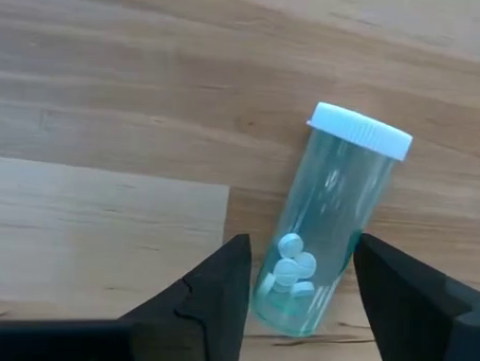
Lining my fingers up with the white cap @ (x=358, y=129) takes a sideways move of 1.2 cm to the right.
